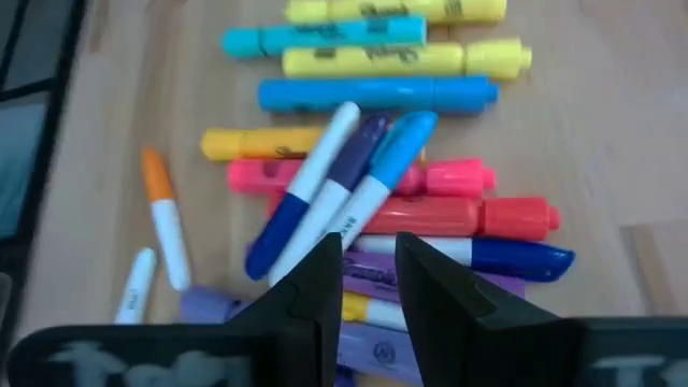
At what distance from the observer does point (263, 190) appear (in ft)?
0.57

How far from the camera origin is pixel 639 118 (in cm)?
15.1

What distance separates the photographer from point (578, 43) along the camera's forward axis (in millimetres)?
167

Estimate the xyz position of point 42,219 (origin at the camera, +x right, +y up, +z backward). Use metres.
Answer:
(-0.193, -0.017, -0.223)

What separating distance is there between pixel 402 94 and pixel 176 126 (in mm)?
142

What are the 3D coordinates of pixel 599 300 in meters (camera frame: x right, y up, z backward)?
(0.100, -0.042, -0.135)

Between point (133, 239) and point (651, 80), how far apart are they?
0.894ft

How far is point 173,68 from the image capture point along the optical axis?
234 mm

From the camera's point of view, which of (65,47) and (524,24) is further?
(65,47)

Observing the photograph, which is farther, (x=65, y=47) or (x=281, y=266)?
(x=65, y=47)

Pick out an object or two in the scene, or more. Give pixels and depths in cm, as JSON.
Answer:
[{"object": "blue-and-white marker", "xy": [355, 204], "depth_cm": 14.2}]

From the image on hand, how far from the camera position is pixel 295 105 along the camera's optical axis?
184mm

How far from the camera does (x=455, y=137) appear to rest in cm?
17.0

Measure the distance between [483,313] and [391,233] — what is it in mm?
92

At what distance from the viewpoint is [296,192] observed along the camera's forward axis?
0.489 feet

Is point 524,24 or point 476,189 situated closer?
point 476,189

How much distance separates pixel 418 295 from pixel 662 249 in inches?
4.61

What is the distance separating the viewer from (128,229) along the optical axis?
0.667 ft
